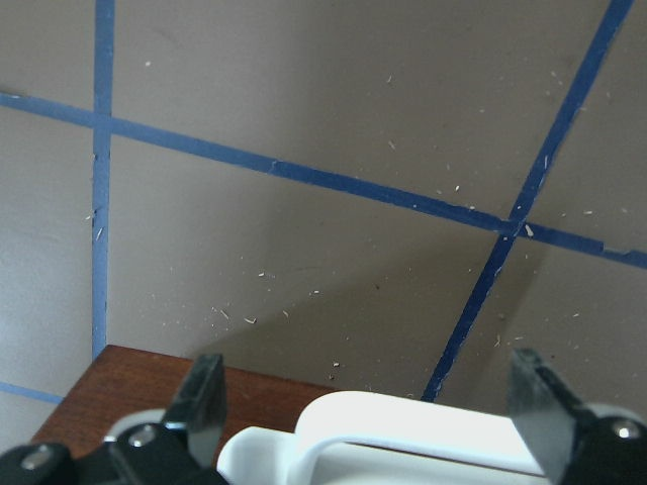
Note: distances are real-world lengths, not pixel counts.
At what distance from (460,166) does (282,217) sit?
4.14 inches

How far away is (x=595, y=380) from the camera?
0.317 metres

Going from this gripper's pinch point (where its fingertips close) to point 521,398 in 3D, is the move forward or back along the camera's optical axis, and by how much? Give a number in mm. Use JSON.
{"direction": "back", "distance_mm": 28}

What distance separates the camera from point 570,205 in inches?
10.32

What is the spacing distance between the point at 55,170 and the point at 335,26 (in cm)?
18.3

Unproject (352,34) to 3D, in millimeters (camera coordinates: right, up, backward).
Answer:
(10, 101, -231)

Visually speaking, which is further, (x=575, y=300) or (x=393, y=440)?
(x=575, y=300)

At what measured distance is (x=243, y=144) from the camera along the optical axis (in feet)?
0.858

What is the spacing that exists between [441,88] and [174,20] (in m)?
0.138

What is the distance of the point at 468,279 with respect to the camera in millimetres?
289

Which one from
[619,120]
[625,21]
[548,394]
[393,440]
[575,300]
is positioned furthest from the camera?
[575,300]

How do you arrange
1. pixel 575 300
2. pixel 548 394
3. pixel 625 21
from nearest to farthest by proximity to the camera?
pixel 548 394 → pixel 625 21 → pixel 575 300

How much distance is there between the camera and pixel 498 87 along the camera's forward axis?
237 millimetres

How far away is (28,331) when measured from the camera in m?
0.339

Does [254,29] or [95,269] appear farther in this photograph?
[95,269]

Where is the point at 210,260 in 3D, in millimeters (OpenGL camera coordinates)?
(-76, -12, -298)

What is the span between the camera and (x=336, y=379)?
33.5 centimetres

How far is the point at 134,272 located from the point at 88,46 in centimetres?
13.6

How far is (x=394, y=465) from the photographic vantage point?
0.191 meters

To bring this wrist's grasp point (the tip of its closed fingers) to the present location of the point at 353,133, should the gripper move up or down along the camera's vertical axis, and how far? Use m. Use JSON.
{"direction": "up", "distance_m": 0.096}

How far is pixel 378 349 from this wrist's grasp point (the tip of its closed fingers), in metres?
0.165

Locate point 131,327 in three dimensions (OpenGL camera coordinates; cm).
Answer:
(-13.9, -6.1, -32.9)

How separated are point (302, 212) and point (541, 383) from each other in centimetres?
18.2

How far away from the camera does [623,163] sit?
249 mm

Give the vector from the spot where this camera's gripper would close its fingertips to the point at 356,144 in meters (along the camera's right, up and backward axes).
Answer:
(0.002, 0.091, -0.097)

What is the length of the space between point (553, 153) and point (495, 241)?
2.29 inches

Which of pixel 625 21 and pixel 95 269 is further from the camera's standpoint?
pixel 95 269
